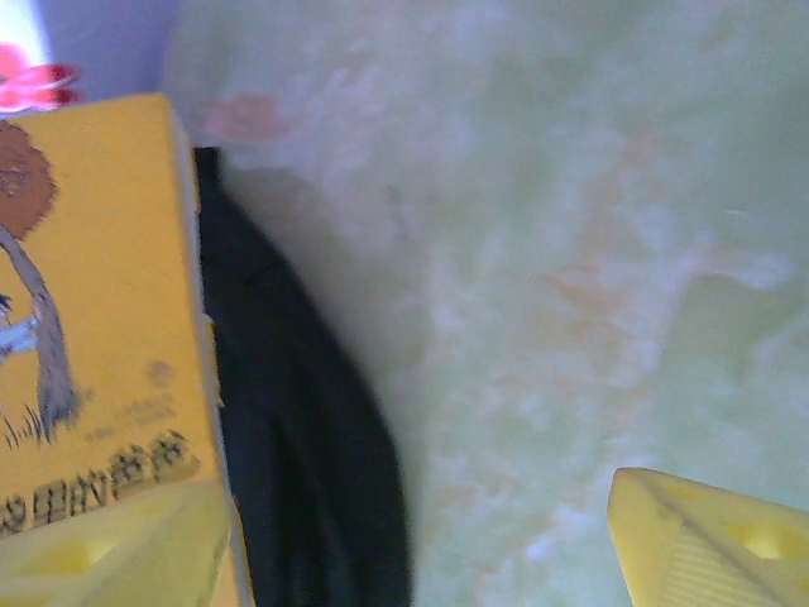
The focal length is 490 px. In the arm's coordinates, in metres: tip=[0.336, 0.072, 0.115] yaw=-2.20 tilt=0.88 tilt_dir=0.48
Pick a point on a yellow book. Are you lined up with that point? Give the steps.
Yellow book: pixel (110, 398)
Going straight down, the gripper lands at: (643, 392)
Error right in the image ≈ -0.139 m
Error up in the image ≈ -0.003 m
Image right, in the arm's axes = (cos(yaw), sin(yaw)) = (cos(-2.20), sin(-2.20)) = (-0.589, -0.808)
Image up, in the arm's axes = (-sin(yaw), cos(yaw)) = (0.808, -0.589)
Move = error right × image right + error up × image up = -0.139 × (-0.589, -0.808) + (-0.003) × (0.808, -0.589) = (0.079, 0.114) m
Goal = tip + move = (0.336, 0.072) + (0.079, 0.114) = (0.415, 0.186) m
Length of the move = √(0.079² + 0.114²) = 0.139 m
Lined up (within 0.02 m)? 0.139 ≥ 0.02, so no
